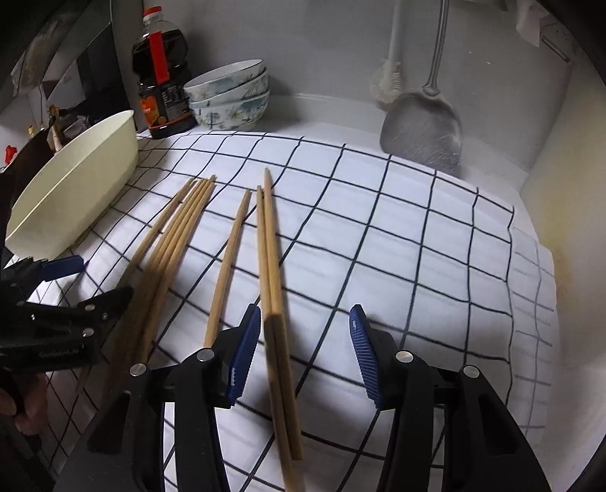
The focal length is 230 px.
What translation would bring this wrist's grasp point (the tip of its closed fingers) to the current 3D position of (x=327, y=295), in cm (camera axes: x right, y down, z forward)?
(1.3, -1.2, 1.9)

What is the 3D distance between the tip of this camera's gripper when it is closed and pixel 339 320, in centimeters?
2.2

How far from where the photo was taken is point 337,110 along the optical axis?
0.949 ft

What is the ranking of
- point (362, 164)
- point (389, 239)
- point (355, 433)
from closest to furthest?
point (355, 433), point (389, 239), point (362, 164)

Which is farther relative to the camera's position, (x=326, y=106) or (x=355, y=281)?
(x=326, y=106)

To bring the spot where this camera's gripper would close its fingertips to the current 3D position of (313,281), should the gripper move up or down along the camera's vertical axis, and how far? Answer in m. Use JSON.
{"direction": "up", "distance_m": 0.021}

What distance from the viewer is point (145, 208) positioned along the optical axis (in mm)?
202

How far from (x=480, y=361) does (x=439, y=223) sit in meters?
0.119

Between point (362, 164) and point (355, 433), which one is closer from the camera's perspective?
point (355, 433)

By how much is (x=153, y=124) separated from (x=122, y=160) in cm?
14.2

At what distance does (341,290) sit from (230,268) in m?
0.078

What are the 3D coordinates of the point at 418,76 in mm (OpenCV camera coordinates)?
(146, -232, 203)

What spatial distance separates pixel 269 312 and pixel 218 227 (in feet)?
0.293

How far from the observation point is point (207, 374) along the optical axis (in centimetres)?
6.8

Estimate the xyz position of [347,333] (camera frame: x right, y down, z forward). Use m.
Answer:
(0.026, 0.045, 0.133)

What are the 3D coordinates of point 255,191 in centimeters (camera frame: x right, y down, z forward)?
(-4.6, -6.2, 20.8)

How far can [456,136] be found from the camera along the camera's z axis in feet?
0.602

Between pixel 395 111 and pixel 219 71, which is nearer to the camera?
pixel 395 111

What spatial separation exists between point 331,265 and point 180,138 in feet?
0.938

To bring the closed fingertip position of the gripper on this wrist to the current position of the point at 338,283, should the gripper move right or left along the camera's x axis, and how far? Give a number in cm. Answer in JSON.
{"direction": "right", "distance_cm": 2.1}

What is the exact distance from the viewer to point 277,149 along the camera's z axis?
22.5 centimetres

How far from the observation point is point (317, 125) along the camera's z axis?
0.307 m

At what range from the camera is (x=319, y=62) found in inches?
9.53

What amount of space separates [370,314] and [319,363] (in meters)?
0.044

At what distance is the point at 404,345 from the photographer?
125mm

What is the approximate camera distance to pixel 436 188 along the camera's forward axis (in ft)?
0.609

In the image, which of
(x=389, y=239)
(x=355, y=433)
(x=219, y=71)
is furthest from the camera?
(x=219, y=71)
